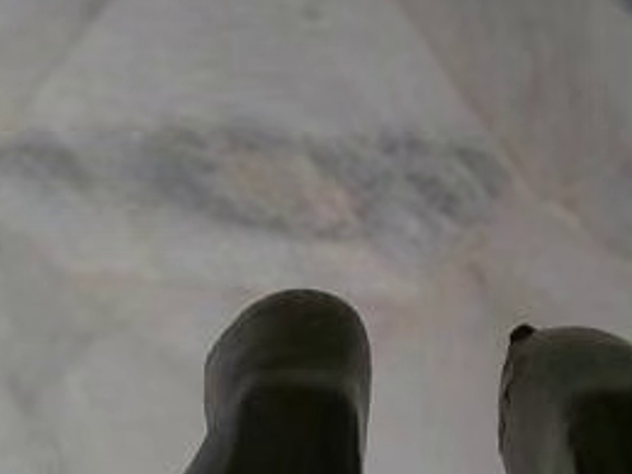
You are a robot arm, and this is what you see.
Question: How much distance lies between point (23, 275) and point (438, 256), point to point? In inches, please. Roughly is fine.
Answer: It's about 12 inches.

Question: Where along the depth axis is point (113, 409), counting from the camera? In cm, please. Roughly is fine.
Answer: 71 centimetres.

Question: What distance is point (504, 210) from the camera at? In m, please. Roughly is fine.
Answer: 0.69 metres or so.

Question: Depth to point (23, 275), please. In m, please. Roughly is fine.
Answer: About 0.74 metres from the camera.

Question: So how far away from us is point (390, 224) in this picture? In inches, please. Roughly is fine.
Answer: Looks like 28 inches.

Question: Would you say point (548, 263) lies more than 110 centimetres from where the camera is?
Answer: no

